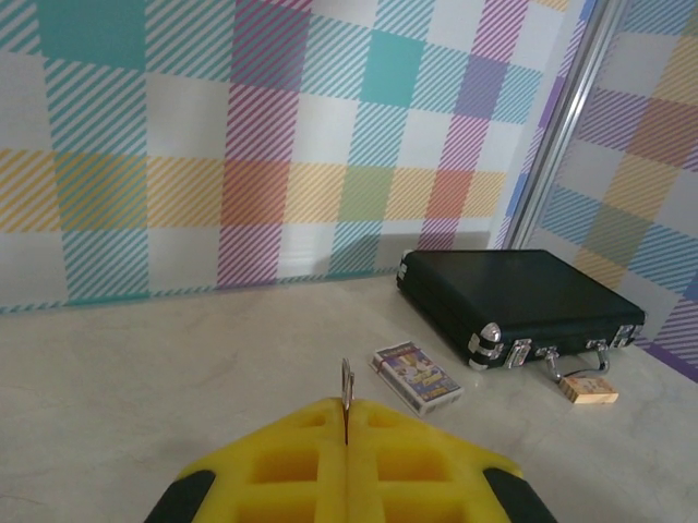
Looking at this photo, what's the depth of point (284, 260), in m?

0.630 m

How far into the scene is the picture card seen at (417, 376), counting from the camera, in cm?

45.3 cm

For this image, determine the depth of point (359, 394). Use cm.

43.7 cm

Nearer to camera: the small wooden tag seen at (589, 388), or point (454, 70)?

The small wooden tag seen at (589, 388)

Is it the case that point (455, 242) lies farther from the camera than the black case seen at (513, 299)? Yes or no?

Yes

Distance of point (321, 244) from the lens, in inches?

25.6 in

